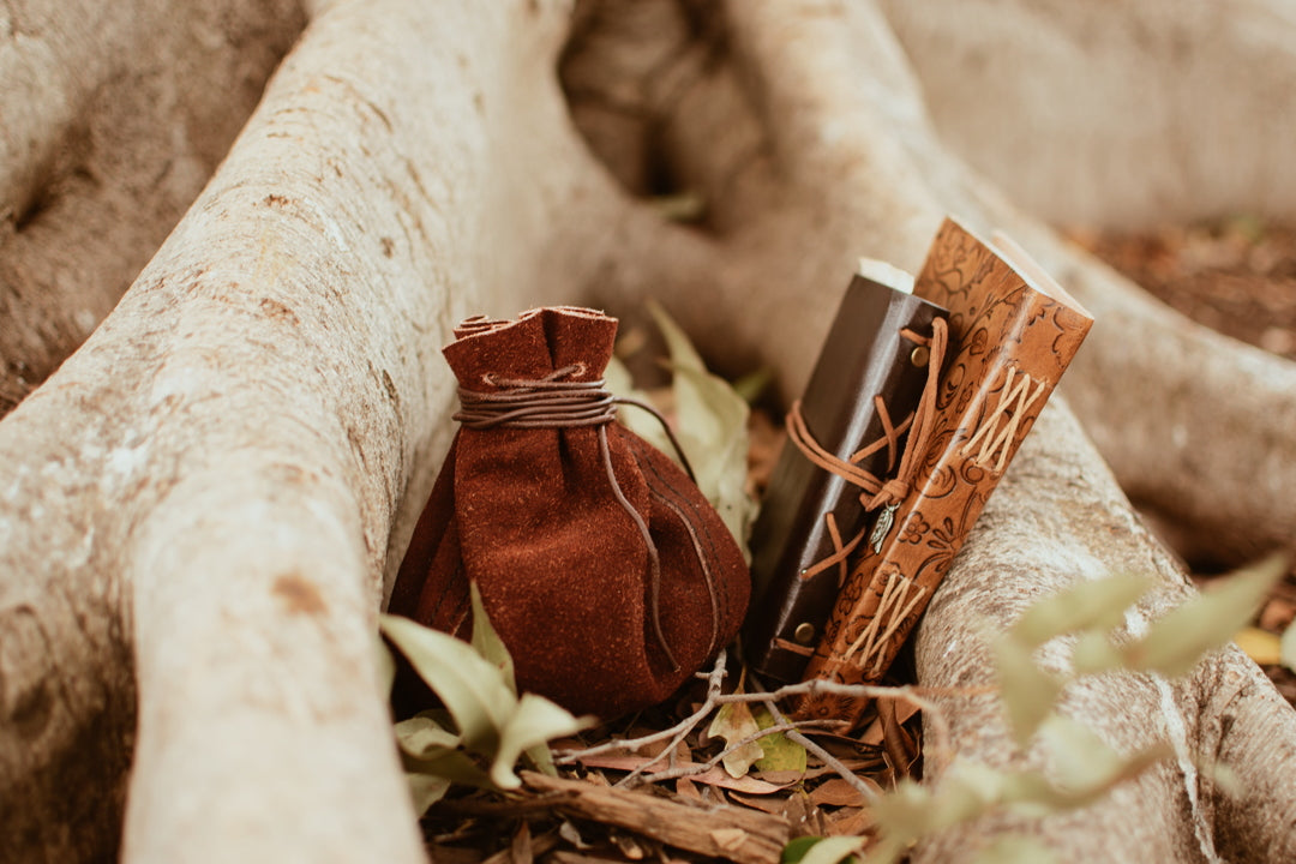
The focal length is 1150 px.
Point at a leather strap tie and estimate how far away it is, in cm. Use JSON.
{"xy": [891, 442], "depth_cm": 46.2}
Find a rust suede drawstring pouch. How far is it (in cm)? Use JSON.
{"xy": [568, 525], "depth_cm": 43.7}
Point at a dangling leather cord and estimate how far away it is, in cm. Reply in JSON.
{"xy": [573, 414], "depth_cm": 43.3}
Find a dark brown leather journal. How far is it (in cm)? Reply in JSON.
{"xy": [863, 454], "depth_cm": 46.4}
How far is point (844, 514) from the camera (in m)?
0.469
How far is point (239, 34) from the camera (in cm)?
63.5
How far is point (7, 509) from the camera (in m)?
0.345
